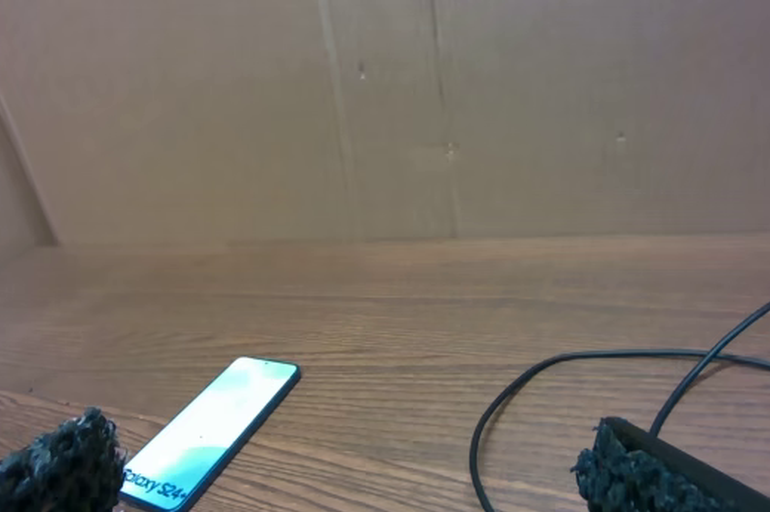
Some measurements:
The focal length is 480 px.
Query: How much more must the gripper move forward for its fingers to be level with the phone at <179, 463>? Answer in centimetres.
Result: 18.4 cm
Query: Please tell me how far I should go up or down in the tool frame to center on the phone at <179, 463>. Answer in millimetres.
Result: Down: 207 mm
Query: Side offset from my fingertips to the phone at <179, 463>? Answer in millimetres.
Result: Left: 134 mm
